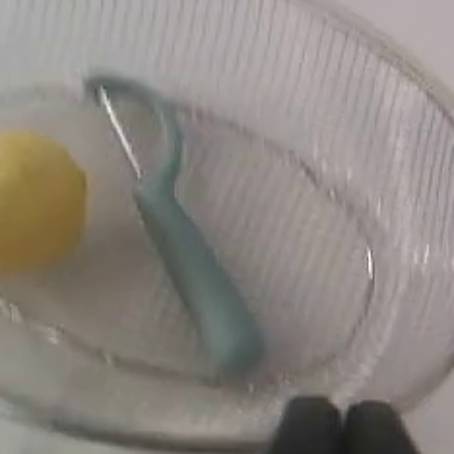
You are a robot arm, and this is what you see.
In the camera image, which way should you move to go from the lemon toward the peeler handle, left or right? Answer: Right
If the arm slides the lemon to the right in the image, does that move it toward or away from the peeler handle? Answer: Toward
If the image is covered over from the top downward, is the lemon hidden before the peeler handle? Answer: Yes
